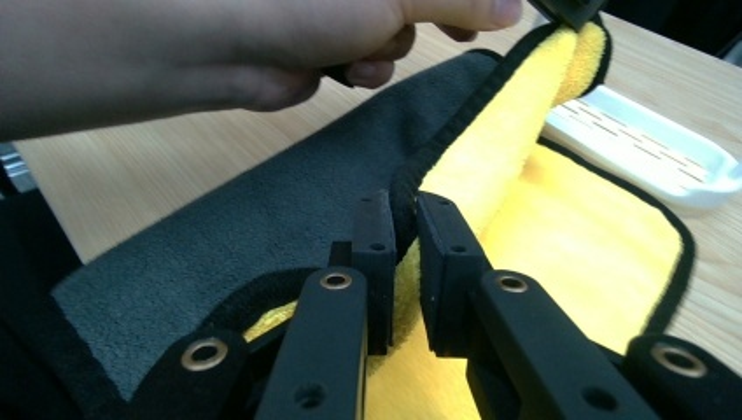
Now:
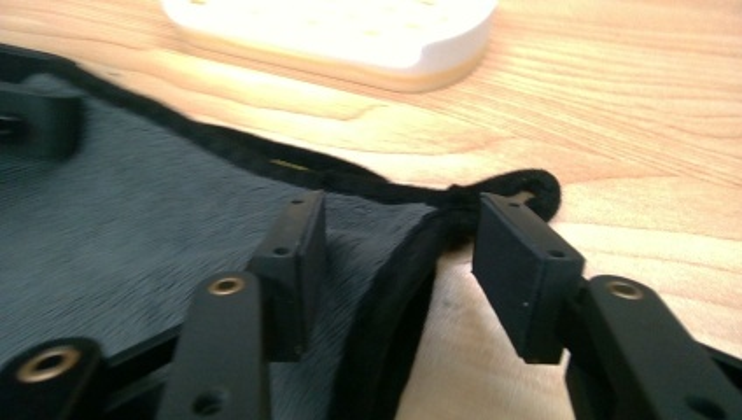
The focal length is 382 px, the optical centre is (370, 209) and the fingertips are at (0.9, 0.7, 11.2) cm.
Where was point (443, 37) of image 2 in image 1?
[711, 189]
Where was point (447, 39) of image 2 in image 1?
[712, 191]
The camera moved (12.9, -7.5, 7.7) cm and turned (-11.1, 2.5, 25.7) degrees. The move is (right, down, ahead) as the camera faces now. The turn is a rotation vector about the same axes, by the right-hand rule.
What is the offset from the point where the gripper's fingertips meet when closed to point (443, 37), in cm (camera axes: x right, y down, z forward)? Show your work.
Match in image 1: (711, 189)
Lens distortion: small
Without the rotation = (711, 189) rotated by (11.1, -2.5, -25.7) degrees = (645, -32)
Parallax in x = 645 - 443 = 202 px
Pixels from centre = 645 - 370 = 275 px
Depth = (focal length * move right - pixels from centre * move ahead) / parallax = (382 * 12.9 - 275 * 7.7) / 202 = (4927.8 - 2117.5) / 202 = 2810.3 / 202 = 13.9 cm
Right of the camera = (x - centre x) * depth / focal length = (443 - 370) * 13.9 / 382 = 2.7 cm
Down from the camera = (y - centre y) * depth / focal length = (37 - 209) * 13.9 / 382 = -6.3 cm
From the fingertips = (right, down, depth) - fingertips = (2.7, -6.3, 13.9) - (0.9, 0.7, 11.2) = (1.8, -7.0, 2.7) cm
Is that point where the fingertips would close? no
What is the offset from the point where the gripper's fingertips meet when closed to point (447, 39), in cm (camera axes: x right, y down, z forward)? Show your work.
Match in image 1: (712, 191)
Lens distortion: small
Without the rotation = (712, 191) rotated by (11.1, -2.5, -25.7) degrees = (646, -30)
Parallax in x = 646 - 447 = 199 px
Pixels from centre = 646 - 370 = 276 px
Depth = (focal length * move right - pixels from centre * move ahead) / parallax = (382 * 12.9 - 276 * 7.7) / 199 = (4927.8 - 2125.2) / 199 = 2802.6 / 199 = 14.1 cm
Right of the camera = (x - centre x) * depth / focal length = (447 - 370) * 14.1 / 382 = 2.8 cm
Down from the camera = (y - centre y) * depth / focal length = (39 - 209) * 14.1 / 382 = -6.3 cm
From the fingertips = (right, down, depth) - fingertips = (2.8, -6.3, 14.1) - (0.9, 0.7, 11.2) = (1.9, -7.0, 2.9) cm
Is that point where the fingertips would close? no
